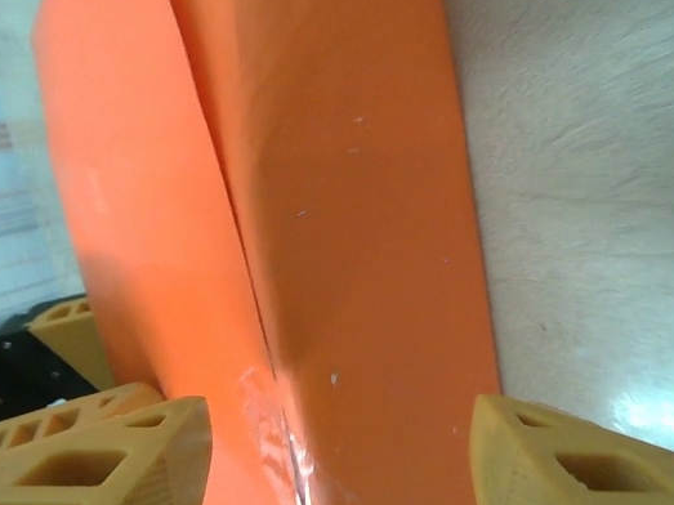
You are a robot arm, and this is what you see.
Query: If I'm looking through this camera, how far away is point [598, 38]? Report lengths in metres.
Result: 0.105 metres
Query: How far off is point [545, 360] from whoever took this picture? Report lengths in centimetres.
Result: 13.8 centimetres
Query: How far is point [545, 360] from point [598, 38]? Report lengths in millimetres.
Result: 82 millimetres
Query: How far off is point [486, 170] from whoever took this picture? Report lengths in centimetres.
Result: 13.4 centimetres
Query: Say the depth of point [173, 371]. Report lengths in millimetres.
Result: 156 millimetres
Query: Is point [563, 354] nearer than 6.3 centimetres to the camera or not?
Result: nope
